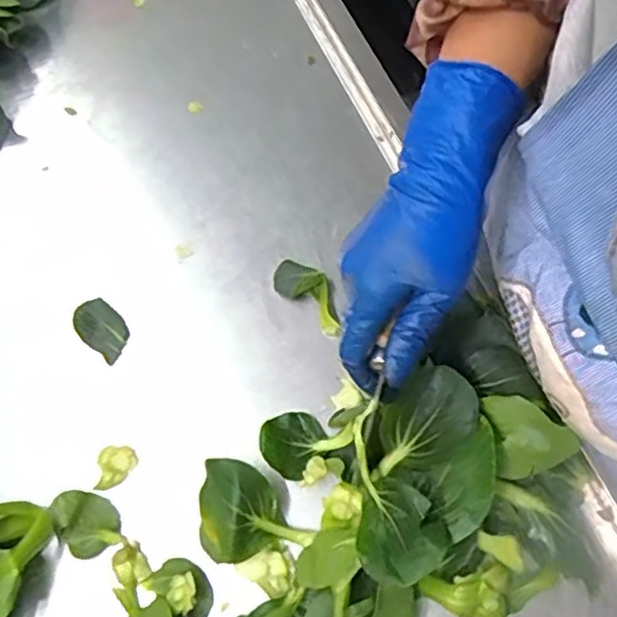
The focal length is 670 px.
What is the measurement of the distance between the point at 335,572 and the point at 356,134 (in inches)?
12.33

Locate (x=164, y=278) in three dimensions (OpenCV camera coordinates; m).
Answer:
(-0.102, -0.021, 0.478)

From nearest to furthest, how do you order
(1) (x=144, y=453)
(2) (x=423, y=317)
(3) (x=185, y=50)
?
(2) (x=423, y=317), (1) (x=144, y=453), (3) (x=185, y=50)

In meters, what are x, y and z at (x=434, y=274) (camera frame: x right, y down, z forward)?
(0.064, -0.017, 0.336)

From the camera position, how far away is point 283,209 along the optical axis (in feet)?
1.607

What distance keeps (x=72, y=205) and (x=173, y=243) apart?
8.7cm

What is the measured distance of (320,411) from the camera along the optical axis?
17.20 inches

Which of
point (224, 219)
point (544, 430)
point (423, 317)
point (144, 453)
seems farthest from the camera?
point (224, 219)

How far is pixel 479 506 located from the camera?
1.180ft

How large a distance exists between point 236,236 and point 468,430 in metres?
0.215

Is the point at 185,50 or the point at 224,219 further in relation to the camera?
the point at 185,50

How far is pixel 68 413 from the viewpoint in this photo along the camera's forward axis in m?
0.450

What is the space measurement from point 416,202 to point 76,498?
273mm

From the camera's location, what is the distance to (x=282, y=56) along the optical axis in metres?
0.544

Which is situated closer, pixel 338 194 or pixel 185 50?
pixel 338 194

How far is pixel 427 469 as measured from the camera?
0.384 meters

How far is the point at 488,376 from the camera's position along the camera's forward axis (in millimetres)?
408

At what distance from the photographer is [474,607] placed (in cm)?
37.1

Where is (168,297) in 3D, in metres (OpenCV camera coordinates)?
(-0.098, -0.008, 0.475)

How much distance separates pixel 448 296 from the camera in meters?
0.336

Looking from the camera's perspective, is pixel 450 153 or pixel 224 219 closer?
pixel 450 153

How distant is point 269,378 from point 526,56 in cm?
24.9

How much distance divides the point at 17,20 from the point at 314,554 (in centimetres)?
47.4
